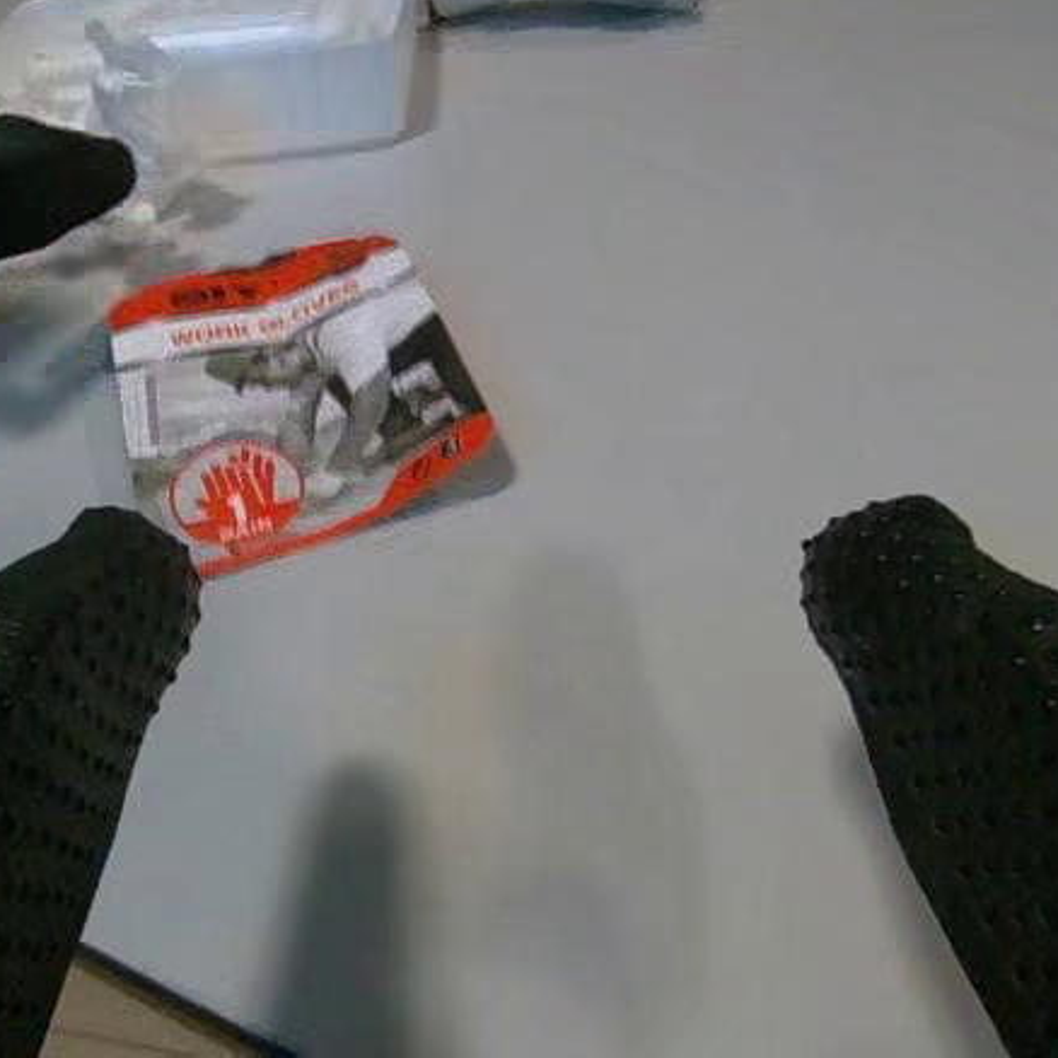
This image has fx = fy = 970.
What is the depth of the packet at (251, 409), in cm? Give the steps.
Actual size ≈ 7.0 cm
Endpoints: (128, 447), (454, 348)
Size in the image = sqrt((454 - 128)^2 + (447 - 348)^2) = 341 px
Depth = focal length * actual size / size in the image = 970 * 7.0 / 341 = 19.9 cm
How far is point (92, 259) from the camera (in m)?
0.272
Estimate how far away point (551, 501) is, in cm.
18.3
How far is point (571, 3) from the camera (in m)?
0.364
